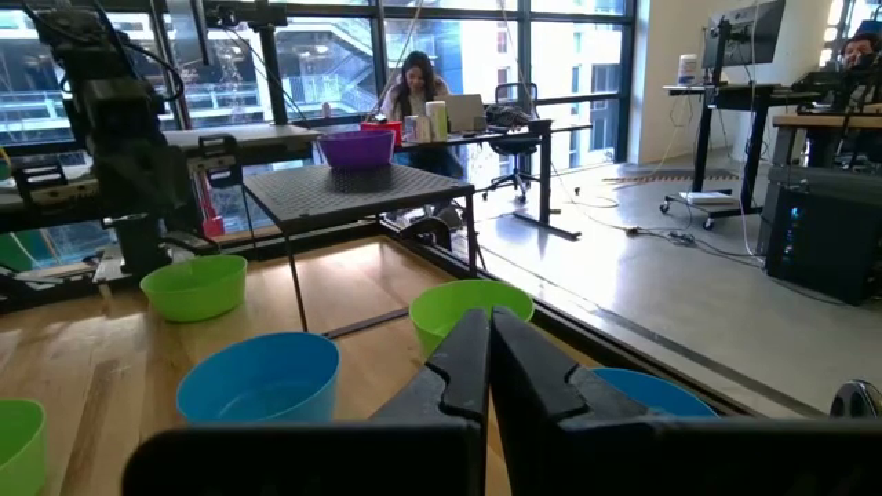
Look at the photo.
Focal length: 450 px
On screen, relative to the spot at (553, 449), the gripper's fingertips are higher.
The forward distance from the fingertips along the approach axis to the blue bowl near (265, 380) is 233 millimetres.
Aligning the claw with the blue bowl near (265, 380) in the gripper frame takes 174 millimetres left and 192 millimetres down.
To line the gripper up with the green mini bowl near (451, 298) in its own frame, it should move 8 millimetres left and 162 millimetres down.
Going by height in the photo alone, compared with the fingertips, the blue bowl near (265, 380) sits lower.
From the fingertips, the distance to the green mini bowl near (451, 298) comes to 375 millimetres.
